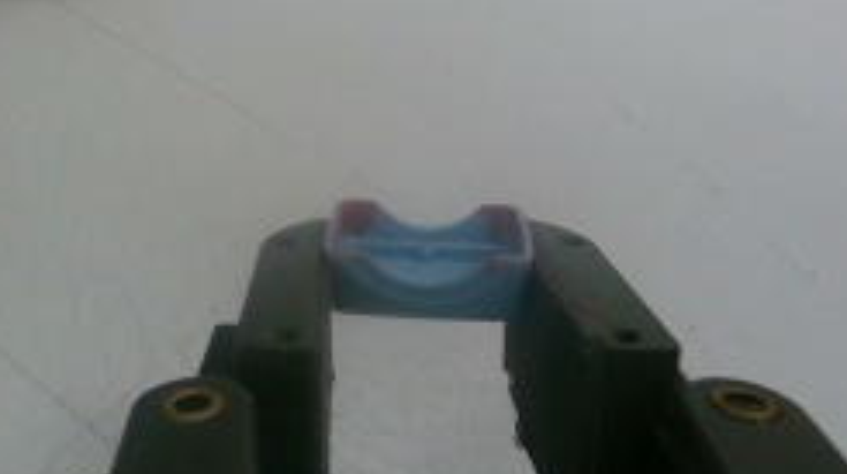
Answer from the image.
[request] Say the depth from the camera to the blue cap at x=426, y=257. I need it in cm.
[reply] ~8.3cm
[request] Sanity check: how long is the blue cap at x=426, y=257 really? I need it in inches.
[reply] ~0.9in
